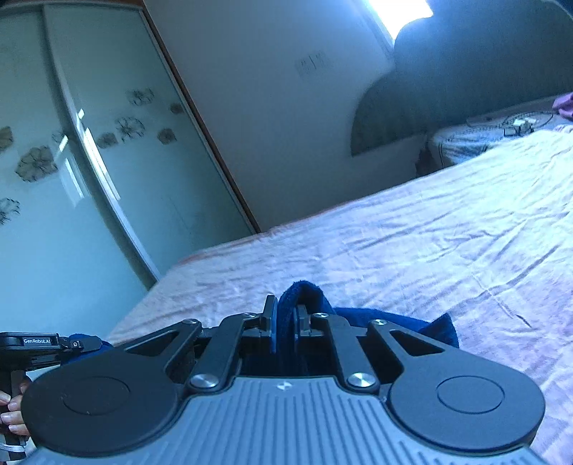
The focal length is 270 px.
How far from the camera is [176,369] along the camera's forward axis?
0.062m

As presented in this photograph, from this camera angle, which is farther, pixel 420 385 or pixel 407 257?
pixel 407 257

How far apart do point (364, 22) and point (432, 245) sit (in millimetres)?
1271

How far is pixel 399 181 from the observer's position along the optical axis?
126.3 centimetres

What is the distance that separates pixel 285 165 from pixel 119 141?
87.8 cm

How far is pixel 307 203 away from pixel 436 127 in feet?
2.718

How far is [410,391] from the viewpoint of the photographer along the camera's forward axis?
4.8 centimetres

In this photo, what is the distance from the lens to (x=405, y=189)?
1.623 feet

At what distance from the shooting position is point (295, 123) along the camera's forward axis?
1.319 meters

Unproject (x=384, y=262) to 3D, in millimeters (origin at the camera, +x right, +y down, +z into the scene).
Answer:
(125, 30, 319)

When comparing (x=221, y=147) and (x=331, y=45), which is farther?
(x=221, y=147)

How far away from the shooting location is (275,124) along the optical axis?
135.3cm

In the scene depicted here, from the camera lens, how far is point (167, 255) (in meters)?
1.065

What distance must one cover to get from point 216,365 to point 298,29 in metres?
1.505

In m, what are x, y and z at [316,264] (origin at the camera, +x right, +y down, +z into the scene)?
(0.048, 0.039, 0.396)

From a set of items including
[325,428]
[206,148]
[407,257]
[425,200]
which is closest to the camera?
[325,428]

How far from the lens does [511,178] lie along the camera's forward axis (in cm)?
31.6

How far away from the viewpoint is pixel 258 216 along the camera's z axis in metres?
1.666

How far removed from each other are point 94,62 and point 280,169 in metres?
1.195

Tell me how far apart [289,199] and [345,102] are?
2.099ft

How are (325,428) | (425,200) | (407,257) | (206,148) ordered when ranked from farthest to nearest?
(206,148) → (425,200) → (407,257) → (325,428)

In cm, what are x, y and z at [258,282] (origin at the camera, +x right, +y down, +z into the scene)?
(-4.4, 7.1, 43.5)

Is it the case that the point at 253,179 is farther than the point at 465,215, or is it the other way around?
the point at 253,179
